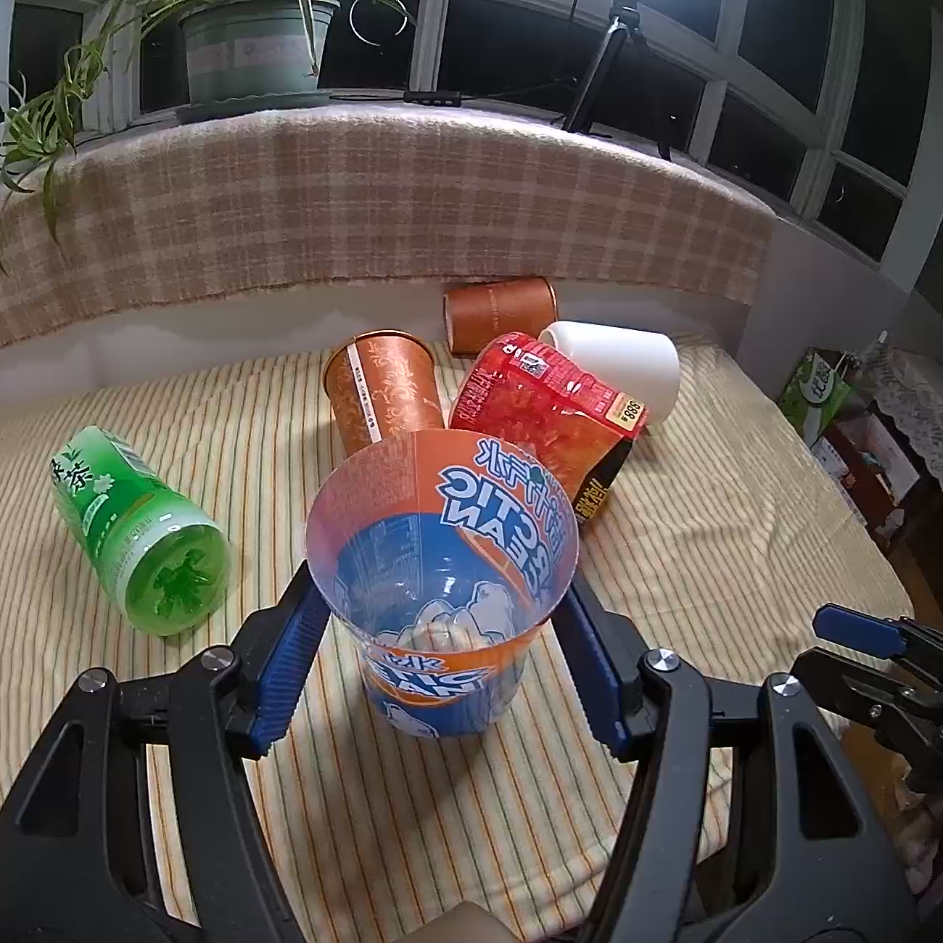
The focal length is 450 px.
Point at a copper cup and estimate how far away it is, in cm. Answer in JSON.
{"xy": [381, 378], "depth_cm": 24.0}
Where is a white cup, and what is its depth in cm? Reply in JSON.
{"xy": [639, 365], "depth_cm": 28.3}
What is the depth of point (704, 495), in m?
0.291
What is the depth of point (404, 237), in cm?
30.5
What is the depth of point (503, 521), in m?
0.128
